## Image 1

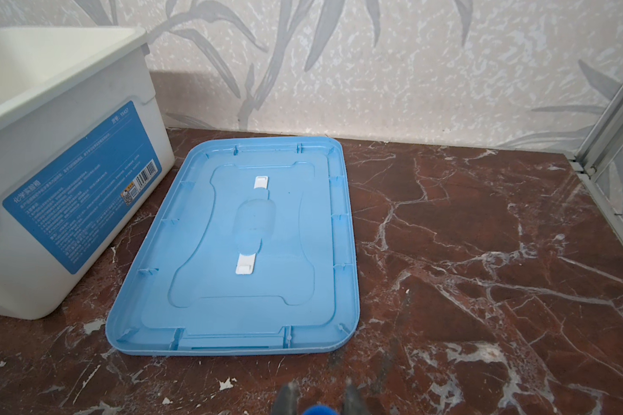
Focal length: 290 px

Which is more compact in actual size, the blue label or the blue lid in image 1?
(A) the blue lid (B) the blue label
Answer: (B) the blue label
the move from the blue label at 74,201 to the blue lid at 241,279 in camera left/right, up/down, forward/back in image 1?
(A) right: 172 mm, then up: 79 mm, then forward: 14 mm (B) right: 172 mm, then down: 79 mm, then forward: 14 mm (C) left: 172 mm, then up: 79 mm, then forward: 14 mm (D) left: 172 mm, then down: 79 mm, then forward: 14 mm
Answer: (B) right: 172 mm, then down: 79 mm, then forward: 14 mm
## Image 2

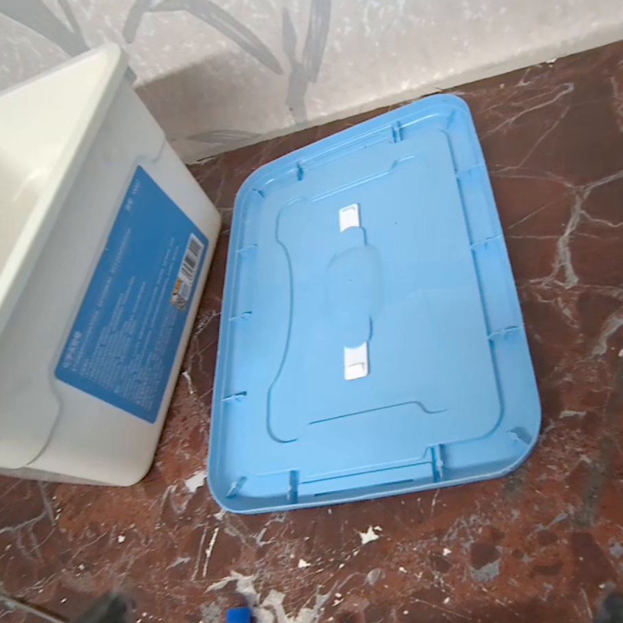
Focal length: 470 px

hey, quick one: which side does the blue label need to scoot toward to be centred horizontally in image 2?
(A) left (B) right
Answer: (B) right
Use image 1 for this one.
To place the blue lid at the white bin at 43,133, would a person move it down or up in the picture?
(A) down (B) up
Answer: (B) up
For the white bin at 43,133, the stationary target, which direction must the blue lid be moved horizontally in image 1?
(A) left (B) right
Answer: (A) left
